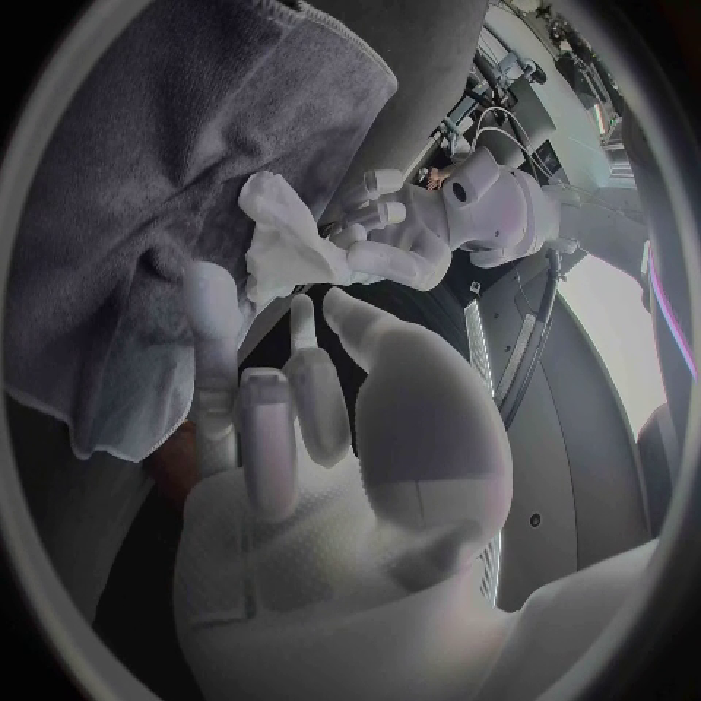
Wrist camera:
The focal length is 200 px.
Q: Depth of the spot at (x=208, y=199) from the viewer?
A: about 0.070 meters
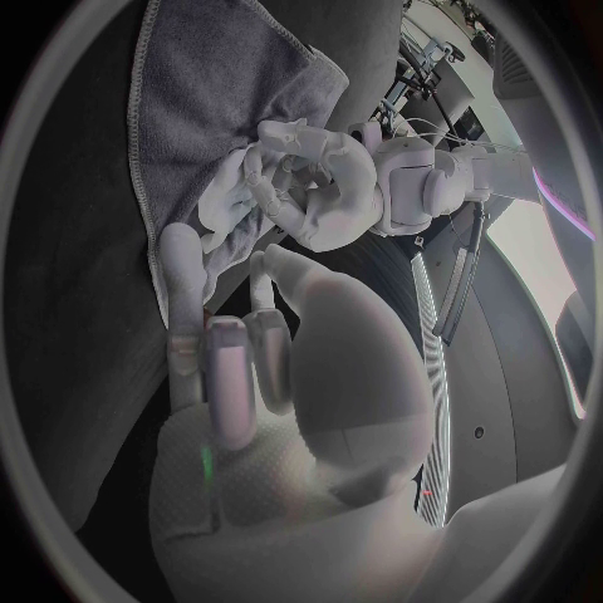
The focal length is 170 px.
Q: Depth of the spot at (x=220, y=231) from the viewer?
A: about 0.190 meters
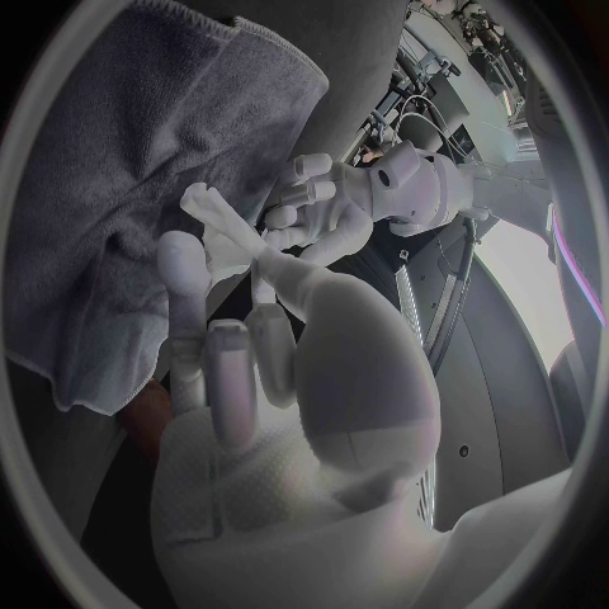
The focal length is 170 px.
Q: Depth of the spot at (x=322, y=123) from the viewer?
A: about 0.228 meters
